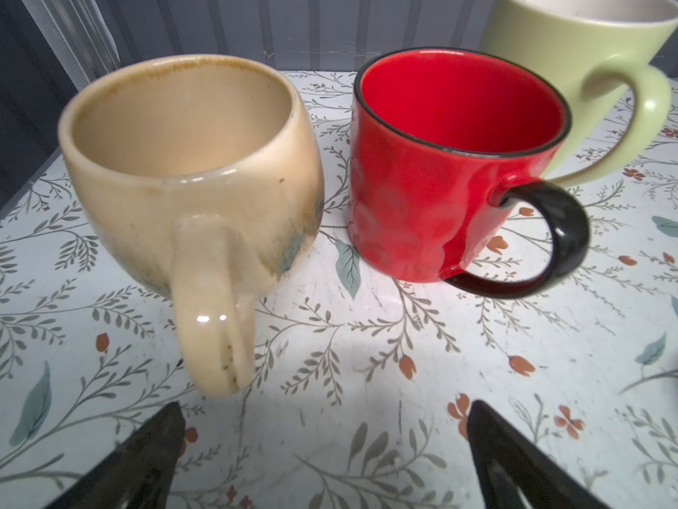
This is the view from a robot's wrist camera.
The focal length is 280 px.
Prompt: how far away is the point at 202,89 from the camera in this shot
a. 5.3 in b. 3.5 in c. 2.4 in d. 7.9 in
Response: a

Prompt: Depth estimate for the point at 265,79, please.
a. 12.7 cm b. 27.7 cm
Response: a

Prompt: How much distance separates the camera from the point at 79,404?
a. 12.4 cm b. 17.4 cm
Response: a

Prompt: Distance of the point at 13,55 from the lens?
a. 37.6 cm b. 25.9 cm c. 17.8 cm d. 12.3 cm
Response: b

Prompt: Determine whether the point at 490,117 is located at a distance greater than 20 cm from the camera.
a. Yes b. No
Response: b

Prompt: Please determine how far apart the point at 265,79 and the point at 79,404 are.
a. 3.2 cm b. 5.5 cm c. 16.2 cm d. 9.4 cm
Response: c

